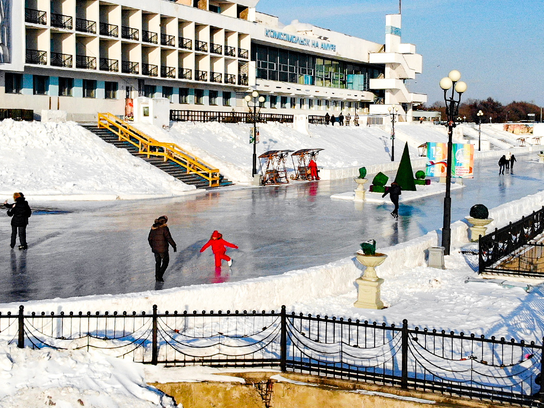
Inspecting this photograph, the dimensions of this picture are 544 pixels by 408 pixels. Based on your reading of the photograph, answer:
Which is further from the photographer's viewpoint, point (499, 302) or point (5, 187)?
point (5, 187)

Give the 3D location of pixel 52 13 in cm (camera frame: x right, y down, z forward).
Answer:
(-1285, -1112, 4035)

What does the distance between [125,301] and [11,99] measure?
99.6 ft

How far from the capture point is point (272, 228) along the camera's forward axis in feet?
62.8

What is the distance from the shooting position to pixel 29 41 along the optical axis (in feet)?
129

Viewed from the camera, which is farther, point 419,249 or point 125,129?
point 125,129

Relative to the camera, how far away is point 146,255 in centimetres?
1501

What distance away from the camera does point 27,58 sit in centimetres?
3840

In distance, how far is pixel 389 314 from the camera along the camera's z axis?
1226 cm

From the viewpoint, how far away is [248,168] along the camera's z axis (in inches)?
1346

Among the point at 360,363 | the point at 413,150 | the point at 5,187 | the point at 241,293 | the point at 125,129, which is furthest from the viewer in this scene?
the point at 413,150

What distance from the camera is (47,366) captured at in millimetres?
8373

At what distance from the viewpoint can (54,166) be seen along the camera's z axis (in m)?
27.6

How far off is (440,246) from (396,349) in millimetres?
7409

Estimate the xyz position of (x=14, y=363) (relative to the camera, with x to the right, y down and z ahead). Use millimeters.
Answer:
(-3036, 1874, 8299)

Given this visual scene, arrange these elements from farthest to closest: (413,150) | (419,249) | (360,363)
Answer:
(413,150) > (419,249) > (360,363)

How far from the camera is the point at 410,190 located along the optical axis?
92.6 feet

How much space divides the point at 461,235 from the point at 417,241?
267 cm

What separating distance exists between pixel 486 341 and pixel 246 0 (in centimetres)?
5437

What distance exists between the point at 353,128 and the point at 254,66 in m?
10.2

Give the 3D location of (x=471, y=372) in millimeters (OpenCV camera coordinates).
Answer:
(2502, 2112, 9118)

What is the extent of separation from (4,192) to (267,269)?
1334cm

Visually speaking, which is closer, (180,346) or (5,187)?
(180,346)
